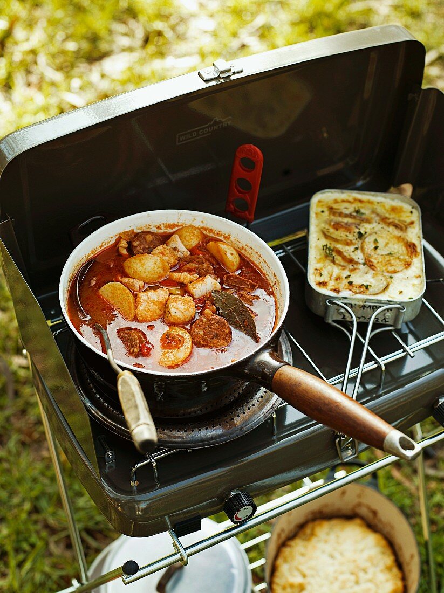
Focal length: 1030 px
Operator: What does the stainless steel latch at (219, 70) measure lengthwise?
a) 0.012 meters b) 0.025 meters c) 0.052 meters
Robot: c)
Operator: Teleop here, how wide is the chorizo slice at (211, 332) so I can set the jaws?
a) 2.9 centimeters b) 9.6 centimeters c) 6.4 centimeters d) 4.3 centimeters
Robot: d)
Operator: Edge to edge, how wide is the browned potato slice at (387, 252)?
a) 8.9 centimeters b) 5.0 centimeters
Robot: b)
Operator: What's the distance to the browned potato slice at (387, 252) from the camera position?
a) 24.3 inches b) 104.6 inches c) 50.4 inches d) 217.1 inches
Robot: c)
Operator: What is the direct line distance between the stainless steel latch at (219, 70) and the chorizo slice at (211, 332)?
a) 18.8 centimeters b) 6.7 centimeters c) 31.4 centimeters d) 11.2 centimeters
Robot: c)
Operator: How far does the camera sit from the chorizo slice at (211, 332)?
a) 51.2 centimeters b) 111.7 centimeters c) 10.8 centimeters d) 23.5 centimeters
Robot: b)
